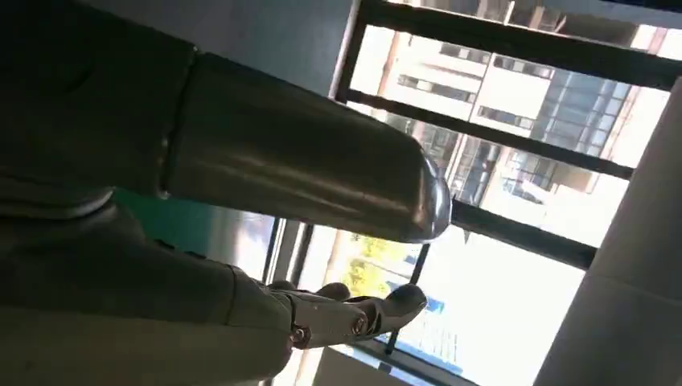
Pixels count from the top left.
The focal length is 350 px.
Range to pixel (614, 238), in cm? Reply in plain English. Pixel (614, 238) is at a depth of 142.6 cm.
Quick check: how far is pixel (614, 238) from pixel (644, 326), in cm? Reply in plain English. Pixel (614, 238) and pixel (644, 326) sit about 37.5 cm from each other.
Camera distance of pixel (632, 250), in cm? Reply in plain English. In this image, the depth of pixel (632, 250) is roughly 140.1 cm.
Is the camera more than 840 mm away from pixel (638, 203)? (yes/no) yes
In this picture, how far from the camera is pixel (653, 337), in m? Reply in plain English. From the viewpoint of this photo, pixel (653, 337) is 1.394 m away.
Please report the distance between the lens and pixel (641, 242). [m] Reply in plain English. The camera is separated from pixel (641, 242) by 1.387 m.
